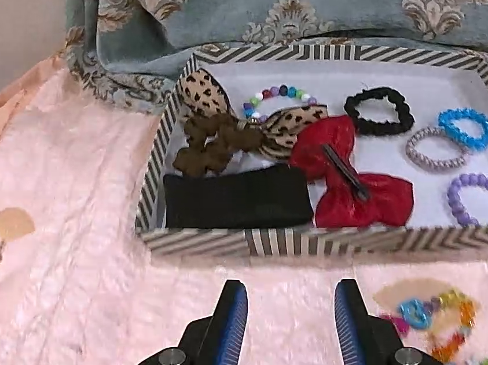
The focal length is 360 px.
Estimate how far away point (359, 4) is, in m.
0.35
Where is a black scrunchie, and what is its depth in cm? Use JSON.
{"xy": [367, 127], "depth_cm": 31.5}
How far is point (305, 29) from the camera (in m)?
0.38
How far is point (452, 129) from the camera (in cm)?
30.3
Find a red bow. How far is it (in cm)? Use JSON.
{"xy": [357, 200], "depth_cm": 25.7}
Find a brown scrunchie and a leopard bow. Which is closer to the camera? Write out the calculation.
Brown scrunchie: at (203, 156), depth ≈ 26.3 cm
Leopard bow: at (203, 93), depth ≈ 30.2 cm
Compare the depths: 26.3 < 30.2
Answer: brown scrunchie
